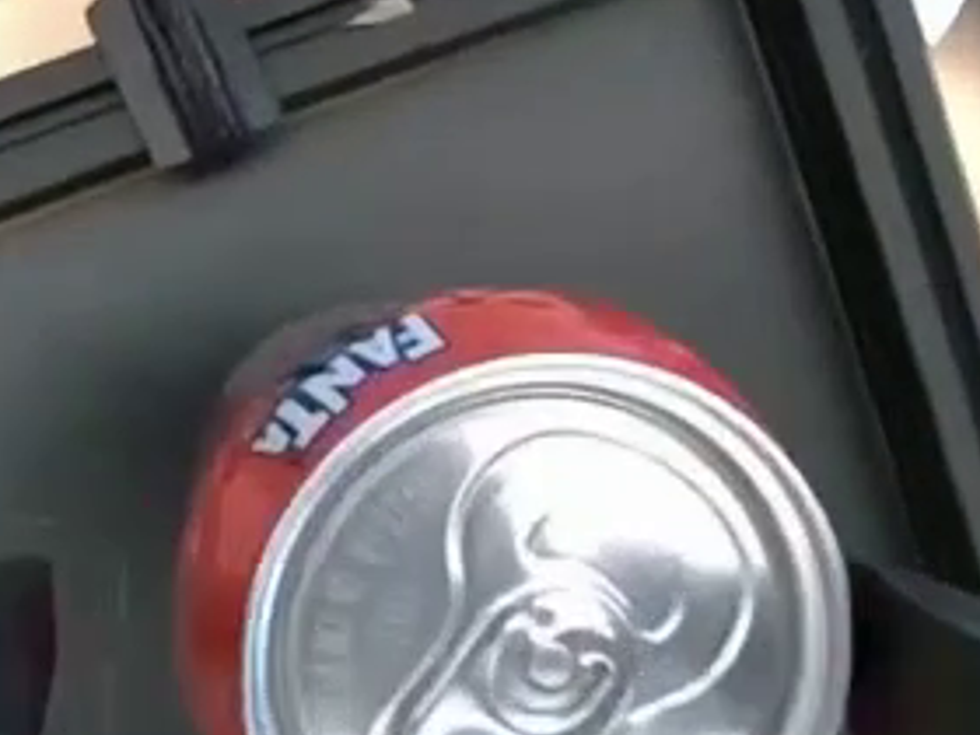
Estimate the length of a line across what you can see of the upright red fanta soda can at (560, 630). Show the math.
Real size ≈ 5.9 cm
Edges: (183, 630), (845, 630)
Size in the image = 845 - 183 = 662 px
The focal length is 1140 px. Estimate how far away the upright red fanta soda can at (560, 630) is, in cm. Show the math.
Depth = focal length · real size / size in the image = 1140 · 5.9 / 662 = 10.2 cm
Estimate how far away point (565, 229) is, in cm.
21.8
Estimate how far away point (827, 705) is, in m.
0.10
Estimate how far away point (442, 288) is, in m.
0.22
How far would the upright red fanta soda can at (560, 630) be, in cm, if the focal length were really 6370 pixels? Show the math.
Depth = focal length · real size / size in the image = 6370 · 5.9 / 662 = 56.8 cm
